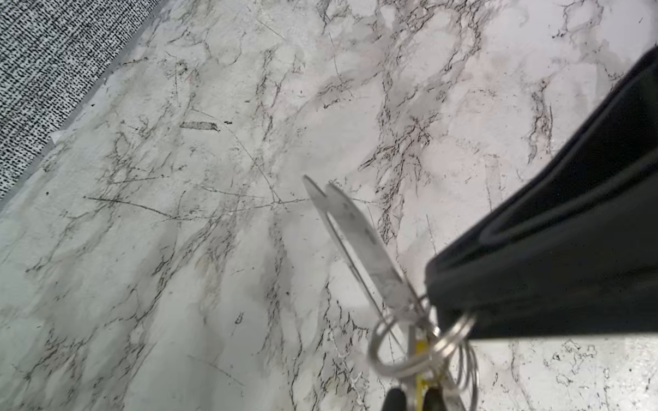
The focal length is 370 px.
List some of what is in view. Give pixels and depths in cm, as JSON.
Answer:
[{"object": "yellow-tagged key", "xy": [417, 363], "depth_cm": 8.5}]

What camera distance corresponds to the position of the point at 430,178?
0.33m

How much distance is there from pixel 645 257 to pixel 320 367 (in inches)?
10.72

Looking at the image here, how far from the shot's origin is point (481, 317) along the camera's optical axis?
5.8 cm

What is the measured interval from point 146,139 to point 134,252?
0.398 ft

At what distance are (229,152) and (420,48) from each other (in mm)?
232

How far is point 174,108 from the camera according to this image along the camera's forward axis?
0.45 meters

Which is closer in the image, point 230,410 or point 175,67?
point 230,410

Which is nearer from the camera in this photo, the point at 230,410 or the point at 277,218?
the point at 230,410

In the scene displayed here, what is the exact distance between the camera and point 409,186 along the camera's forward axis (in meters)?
0.33

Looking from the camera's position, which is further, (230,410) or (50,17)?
(50,17)

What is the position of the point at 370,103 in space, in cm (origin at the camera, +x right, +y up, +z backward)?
(4.7, 10.0, -38.4)

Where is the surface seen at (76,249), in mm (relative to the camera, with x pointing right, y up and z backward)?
(-223, -38, -395)

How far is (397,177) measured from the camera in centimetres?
33.9

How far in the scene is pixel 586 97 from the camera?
1.052 ft

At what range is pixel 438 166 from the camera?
0.33 meters

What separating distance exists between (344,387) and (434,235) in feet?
0.43

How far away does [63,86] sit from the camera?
19.71 inches
